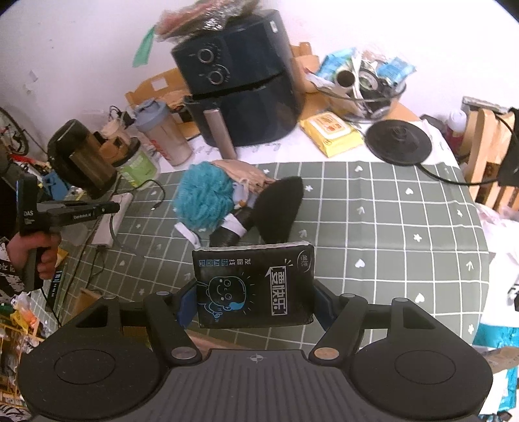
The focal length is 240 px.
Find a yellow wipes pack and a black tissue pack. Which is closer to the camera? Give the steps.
Yellow wipes pack: at (331, 133), depth ≈ 45.8 cm
Black tissue pack: at (255, 286), depth ≈ 12.4 cm
Compare the depths: 12.4 < 45.8
Answer: black tissue pack
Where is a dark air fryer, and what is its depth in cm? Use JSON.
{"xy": [240, 75], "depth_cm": 42.9}
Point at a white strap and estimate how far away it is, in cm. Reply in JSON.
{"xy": [188, 233], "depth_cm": 46.4}
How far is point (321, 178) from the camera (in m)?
0.451
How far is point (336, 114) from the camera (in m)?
0.516
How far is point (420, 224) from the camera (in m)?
0.335
